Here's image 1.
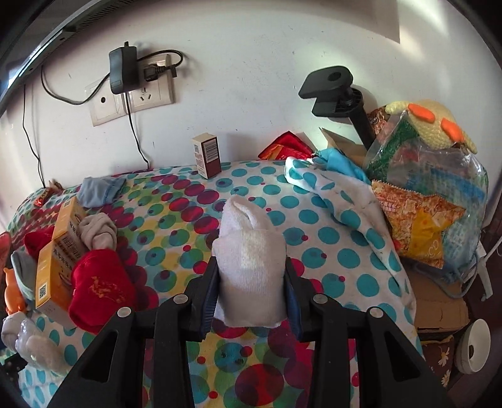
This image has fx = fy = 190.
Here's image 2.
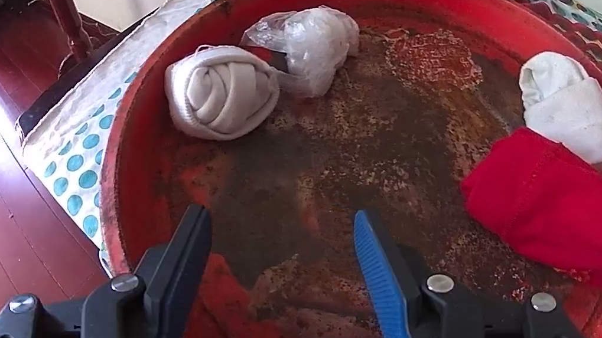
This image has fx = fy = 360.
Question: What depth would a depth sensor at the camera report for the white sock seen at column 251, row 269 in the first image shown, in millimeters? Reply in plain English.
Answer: 93 millimetres, roughly.

